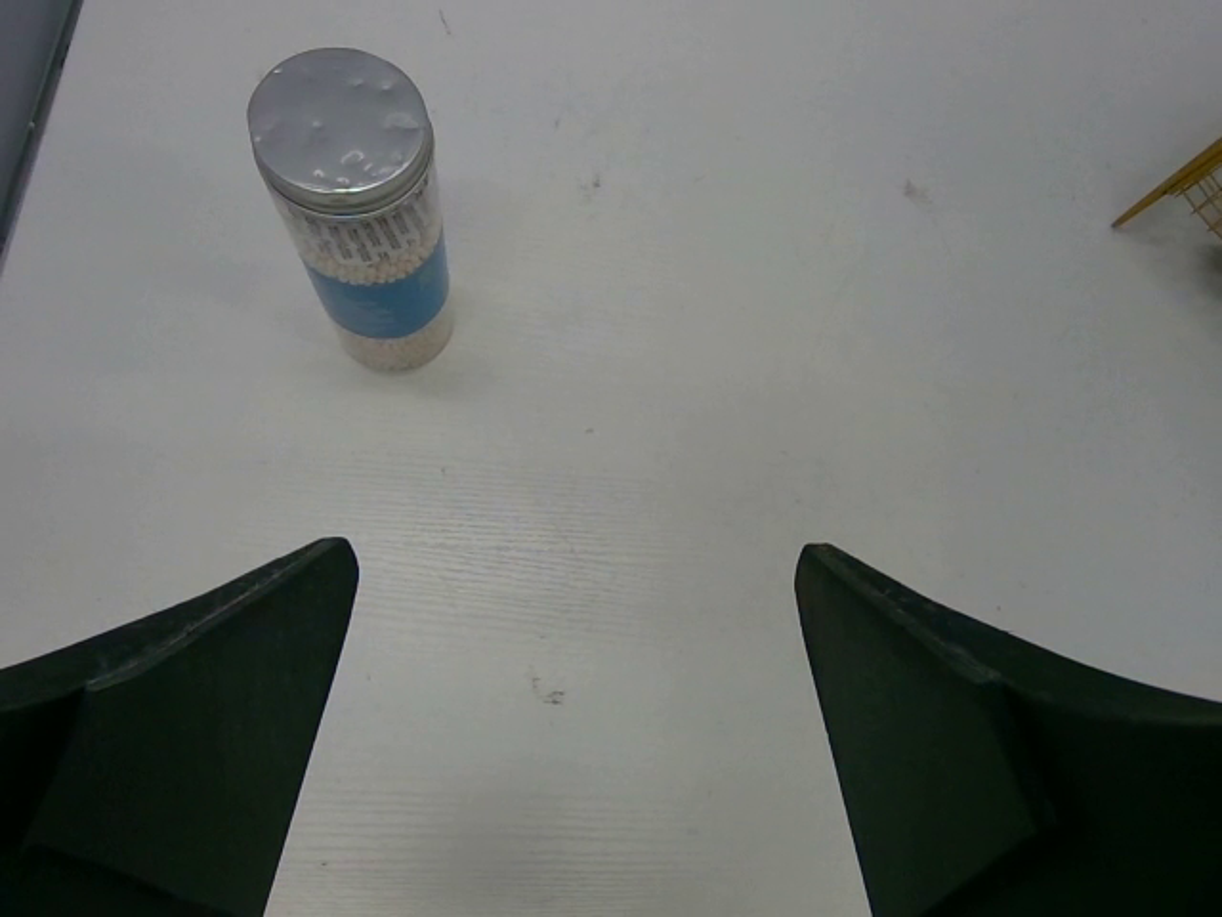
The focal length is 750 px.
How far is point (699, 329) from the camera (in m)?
0.400
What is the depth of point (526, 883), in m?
0.322
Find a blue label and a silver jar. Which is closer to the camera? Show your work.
Blue label: pixel (375, 310), depth ~ 30.5 cm
Silver jar: pixel (337, 119), depth ~ 23.6 cm
Compare the depths: 23.6 < 30.5
Closer to the camera: silver jar
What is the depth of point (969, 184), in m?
0.448
